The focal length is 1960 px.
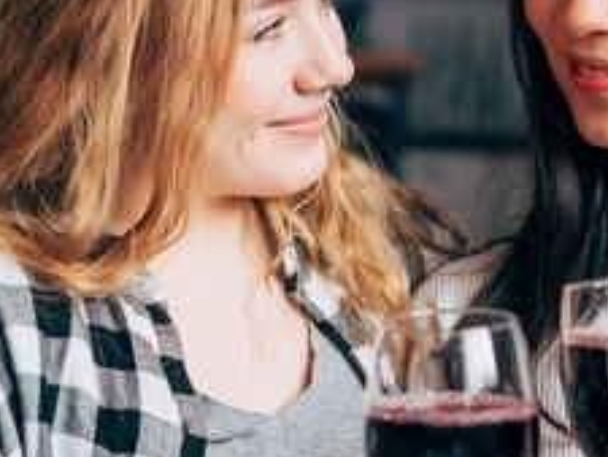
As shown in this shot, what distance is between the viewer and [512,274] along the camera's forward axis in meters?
1.60

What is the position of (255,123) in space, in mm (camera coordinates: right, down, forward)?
(-37, -80, 1495)

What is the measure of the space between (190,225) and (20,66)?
0.59ft

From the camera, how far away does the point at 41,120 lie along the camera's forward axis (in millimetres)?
1502

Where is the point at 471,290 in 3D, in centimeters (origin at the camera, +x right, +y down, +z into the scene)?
(14, 5, 163)

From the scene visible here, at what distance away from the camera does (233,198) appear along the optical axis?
5.23 ft

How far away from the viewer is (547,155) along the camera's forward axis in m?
1.64

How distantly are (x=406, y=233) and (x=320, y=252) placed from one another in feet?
0.52

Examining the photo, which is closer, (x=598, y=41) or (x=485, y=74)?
(x=598, y=41)

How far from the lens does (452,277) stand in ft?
5.43

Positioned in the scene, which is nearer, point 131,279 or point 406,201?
point 131,279

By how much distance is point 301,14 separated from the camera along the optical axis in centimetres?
152

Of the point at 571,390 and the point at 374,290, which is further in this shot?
the point at 374,290

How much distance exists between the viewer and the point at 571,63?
152cm

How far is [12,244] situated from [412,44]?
4.90 meters

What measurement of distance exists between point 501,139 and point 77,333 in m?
4.67

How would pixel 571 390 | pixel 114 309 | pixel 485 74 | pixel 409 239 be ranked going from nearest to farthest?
pixel 571 390, pixel 114 309, pixel 409 239, pixel 485 74

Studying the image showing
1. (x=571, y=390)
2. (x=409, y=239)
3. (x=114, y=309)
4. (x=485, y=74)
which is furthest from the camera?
(x=485, y=74)

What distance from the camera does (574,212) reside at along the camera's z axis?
160 cm

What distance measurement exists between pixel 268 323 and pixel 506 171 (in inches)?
23.9

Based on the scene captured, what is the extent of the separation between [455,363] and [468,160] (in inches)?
188

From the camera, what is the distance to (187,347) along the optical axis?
1.51m

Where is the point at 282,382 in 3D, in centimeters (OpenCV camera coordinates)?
(-2, 12, 153)
